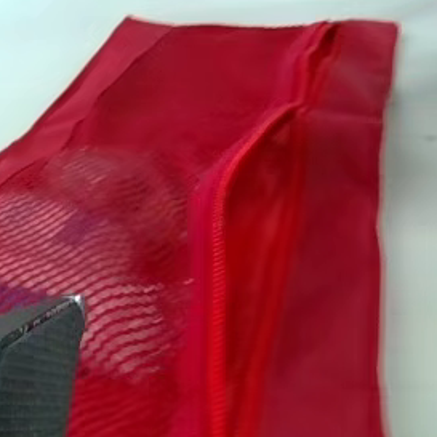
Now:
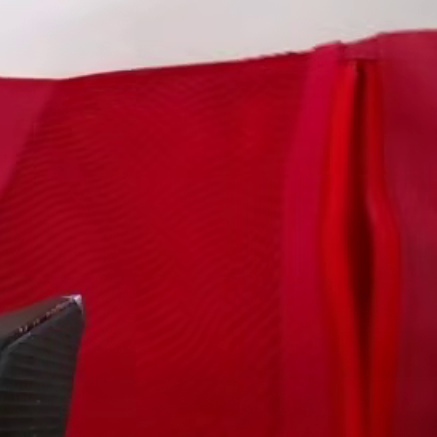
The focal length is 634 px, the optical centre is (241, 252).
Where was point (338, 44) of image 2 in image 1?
[325, 22]
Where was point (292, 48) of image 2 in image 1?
[302, 27]
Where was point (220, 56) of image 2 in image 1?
[263, 27]
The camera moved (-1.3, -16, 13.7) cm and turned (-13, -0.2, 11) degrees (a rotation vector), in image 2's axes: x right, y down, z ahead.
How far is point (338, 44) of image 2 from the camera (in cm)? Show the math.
Same point in image 1: (325, 22)
Lens distortion: small
Without the rotation = (325, 22) rotated by (13, 0.2, -11) degrees = (272, -172)
Disparity in y = -172 - 44 = -216 px
Pixels from centre = -172 - 252 = -424 px
Depth = (focal length × move down - pixels from centre × move ahead) / disparity = (634 × (-16) - (-424) × 13.7) / (-216) = (-10144 - (-5808.8)) / (-216) = -4335.2 / (-216) = 20.1 cm
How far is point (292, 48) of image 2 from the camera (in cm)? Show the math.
Same point in image 1: (302, 27)
Lens distortion: small
Without the rotation = (302, 27) rotated by (13, 0.2, -11) degrees = (247, -161)
Disparity in y = -161 - 48 = -209 px
Pixels from centre = -161 - 252 = -413 px
Depth = (focal length × move down - pixels from centre × move ahead) / disparity = (634 × (-16) - (-413) × 13.7) / (-209) = (-10144 - (-5658.1)) / (-209) = -4485.9 / (-209) = 21.5 cm
